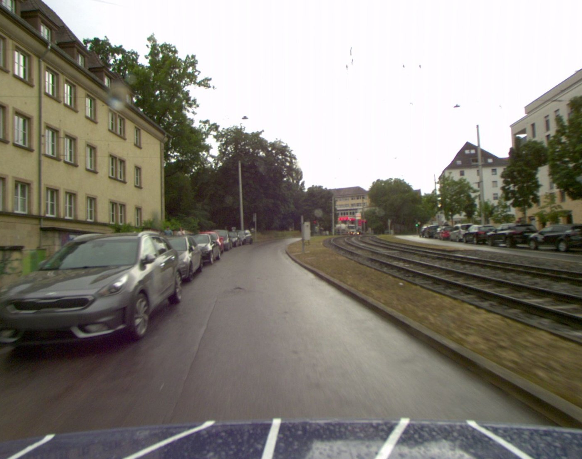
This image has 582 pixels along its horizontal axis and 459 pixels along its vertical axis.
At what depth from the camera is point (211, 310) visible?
7808 mm

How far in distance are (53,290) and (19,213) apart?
1981cm

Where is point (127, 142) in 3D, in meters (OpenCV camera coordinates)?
(-14.49, -7.65, 32.79)

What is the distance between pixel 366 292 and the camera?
888 centimetres

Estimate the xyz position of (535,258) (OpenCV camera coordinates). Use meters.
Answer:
(10.31, 1.23, 16.45)

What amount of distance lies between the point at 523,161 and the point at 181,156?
114ft

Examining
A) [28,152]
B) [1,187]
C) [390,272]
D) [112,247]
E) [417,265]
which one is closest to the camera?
[112,247]

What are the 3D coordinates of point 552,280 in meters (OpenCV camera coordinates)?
(6.75, 1.33, 10.11)

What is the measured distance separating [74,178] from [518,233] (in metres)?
29.8

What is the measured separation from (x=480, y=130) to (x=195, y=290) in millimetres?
39407

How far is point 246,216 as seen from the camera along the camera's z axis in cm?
6037

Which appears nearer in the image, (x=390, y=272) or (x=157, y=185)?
(x=390, y=272)

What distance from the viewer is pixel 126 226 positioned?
90.1 feet

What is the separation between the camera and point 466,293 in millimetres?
8179

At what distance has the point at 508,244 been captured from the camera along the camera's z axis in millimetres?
26324

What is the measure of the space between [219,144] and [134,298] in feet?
188

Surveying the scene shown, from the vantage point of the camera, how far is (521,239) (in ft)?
82.7

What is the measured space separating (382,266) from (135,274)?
10043 mm

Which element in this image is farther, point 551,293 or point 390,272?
point 390,272

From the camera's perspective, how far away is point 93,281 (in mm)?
5240

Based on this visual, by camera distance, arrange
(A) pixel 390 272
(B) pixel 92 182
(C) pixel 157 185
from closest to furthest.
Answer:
(A) pixel 390 272
(B) pixel 92 182
(C) pixel 157 185

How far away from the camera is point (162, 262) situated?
23.7 feet

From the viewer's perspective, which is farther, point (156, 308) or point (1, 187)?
point (1, 187)
